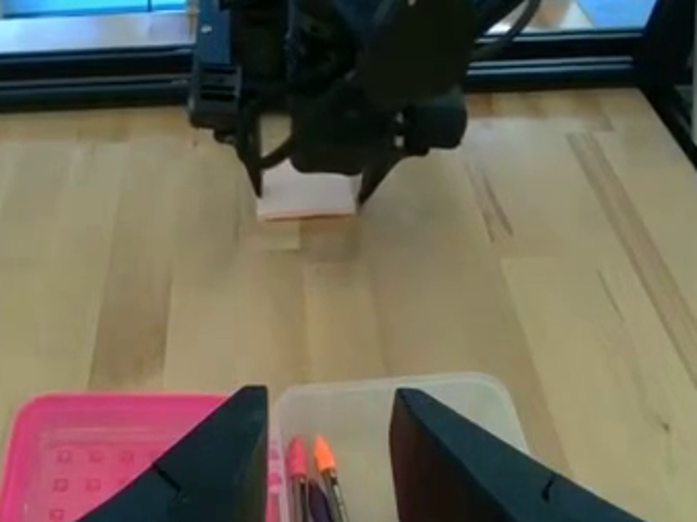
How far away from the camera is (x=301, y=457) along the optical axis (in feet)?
1.192

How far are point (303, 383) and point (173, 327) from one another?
0.319 ft

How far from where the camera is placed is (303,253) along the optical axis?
492 millimetres

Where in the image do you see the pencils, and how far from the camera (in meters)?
[321, 520], 0.341 meters

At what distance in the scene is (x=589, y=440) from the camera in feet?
1.317

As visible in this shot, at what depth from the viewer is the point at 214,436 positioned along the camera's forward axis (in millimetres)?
82

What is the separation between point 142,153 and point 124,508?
53.8cm

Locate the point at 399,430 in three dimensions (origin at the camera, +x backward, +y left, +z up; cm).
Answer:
(-10.0, -0.7, -2.5)

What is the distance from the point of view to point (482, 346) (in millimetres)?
445

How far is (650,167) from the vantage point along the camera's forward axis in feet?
1.925

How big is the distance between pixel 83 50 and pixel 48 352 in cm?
36.7

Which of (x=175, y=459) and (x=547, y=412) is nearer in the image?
(x=175, y=459)

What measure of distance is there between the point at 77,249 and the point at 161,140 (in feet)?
0.466

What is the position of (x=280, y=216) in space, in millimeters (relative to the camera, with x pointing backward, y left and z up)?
(-514, 54, 34)

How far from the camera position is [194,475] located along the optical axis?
7.0cm

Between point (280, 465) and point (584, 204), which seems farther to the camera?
point (584, 204)

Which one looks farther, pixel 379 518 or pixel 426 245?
pixel 426 245

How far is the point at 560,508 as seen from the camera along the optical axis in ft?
0.220
